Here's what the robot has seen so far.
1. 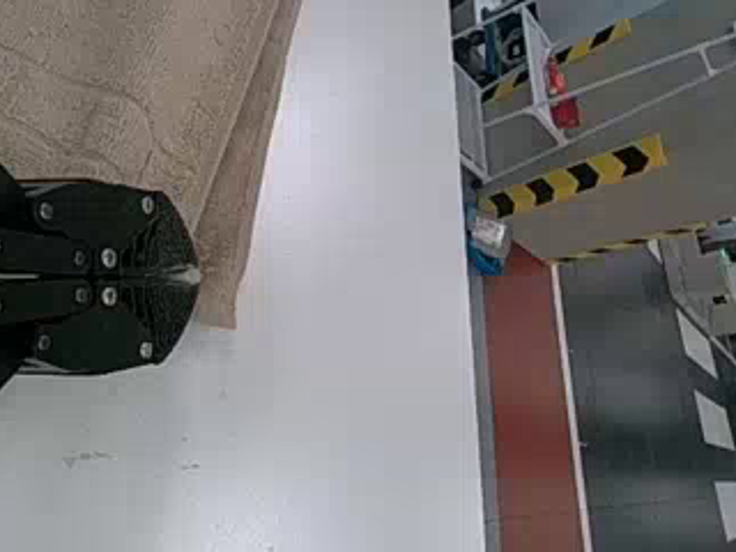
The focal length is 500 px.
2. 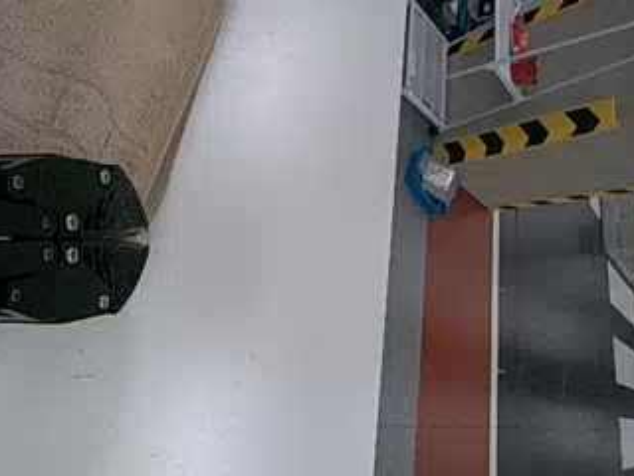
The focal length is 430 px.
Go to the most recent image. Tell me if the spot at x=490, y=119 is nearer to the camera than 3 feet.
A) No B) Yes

A)

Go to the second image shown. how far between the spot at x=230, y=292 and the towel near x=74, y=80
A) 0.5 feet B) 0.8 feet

A)

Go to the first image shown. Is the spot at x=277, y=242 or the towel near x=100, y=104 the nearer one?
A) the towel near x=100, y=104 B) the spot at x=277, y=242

A)

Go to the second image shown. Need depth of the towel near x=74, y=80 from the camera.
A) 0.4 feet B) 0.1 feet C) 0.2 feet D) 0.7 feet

D)

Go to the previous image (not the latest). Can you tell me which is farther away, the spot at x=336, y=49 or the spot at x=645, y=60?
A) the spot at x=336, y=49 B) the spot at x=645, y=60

B)

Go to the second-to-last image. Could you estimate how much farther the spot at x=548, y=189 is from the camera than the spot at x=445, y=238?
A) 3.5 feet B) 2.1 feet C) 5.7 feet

C)

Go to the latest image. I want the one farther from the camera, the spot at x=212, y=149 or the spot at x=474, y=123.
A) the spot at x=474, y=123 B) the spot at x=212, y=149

A)

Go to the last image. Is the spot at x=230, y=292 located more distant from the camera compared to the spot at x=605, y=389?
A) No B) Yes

A)

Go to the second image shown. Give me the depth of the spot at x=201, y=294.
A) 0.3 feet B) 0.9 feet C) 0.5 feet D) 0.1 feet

B)

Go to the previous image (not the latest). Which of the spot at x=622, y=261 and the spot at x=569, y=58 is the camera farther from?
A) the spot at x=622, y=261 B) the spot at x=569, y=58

A)

